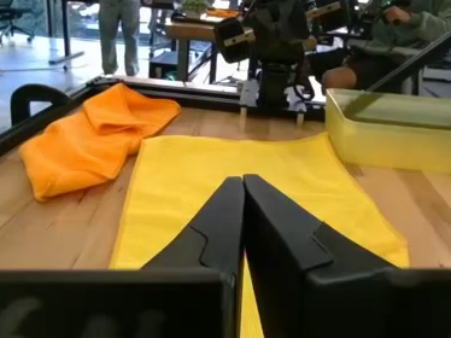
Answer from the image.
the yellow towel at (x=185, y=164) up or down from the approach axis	down
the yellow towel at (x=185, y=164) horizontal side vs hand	left
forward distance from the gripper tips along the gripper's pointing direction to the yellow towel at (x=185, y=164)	38 centimeters
